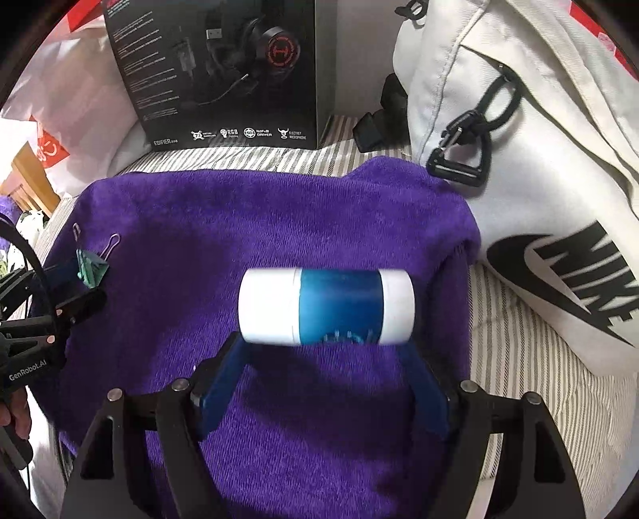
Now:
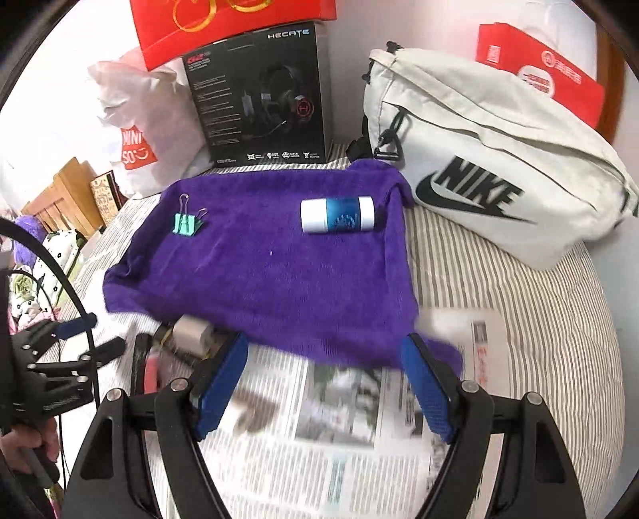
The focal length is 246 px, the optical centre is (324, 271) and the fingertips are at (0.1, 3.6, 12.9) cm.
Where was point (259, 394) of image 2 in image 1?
out of view
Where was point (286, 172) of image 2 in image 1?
[231, 179]
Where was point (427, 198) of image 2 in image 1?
[507, 267]
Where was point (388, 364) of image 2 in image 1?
out of view
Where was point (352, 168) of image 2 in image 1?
[366, 175]
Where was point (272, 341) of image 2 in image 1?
out of view
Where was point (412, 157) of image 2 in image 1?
[506, 188]
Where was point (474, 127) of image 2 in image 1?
[620, 166]
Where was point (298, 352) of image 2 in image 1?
out of view
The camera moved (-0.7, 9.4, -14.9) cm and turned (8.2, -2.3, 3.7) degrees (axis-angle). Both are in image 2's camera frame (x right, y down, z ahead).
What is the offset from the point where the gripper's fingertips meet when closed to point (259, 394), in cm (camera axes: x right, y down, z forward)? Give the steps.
Same point in image 1: out of view, so can't triangulate
Depth ≈ 17.8 cm
Right of the camera ≈ -5.3 cm
Down from the camera ≈ 10.0 cm
Offset = (right, down, depth) − fingertips = (-5.3, 10.0, 17.8) − (0.1, 3.6, 12.9) = (-5.4, 6.4, 4.9) cm
If I closed now, would that point be between the fingertips? no
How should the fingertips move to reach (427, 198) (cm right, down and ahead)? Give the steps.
Same point in image 1: (507, 267)
Lens distortion: too large to triangulate
Depth ≈ 26.4 cm
Right of the camera ≈ 12.2 cm
Down from the camera ≈ -8.7 cm
Offset = (right, down, depth) − fingertips = (12.2, -8.7, 26.4) − (0.1, 3.6, 12.9) = (12.1, -12.3, 13.5) cm
If I closed now, would that point be between the fingertips? no
